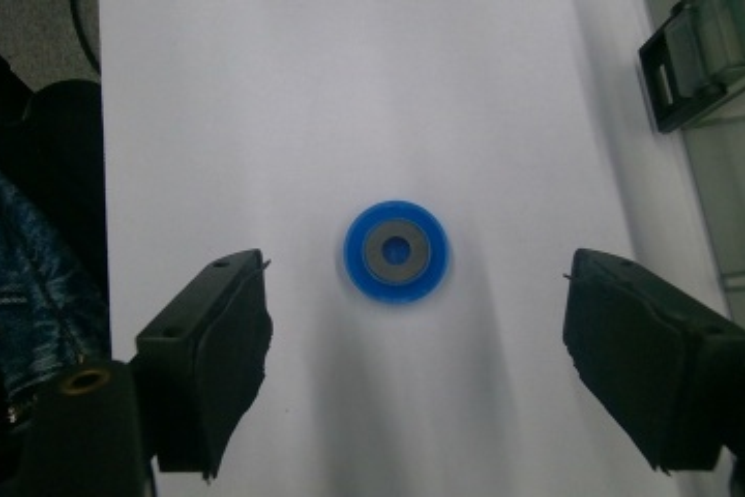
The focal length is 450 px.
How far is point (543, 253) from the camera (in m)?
0.13
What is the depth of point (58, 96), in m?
0.28
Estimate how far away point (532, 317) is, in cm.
12.9
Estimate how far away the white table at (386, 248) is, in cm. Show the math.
Actual size: about 17.7 cm
Endpoints: (110, 248), (708, 248)
Size in the image = 708 - 110 = 598 px
Distance from the camera = focal length * actual size / size in the image = 450 * 17.7 / 598 = 13.3 cm
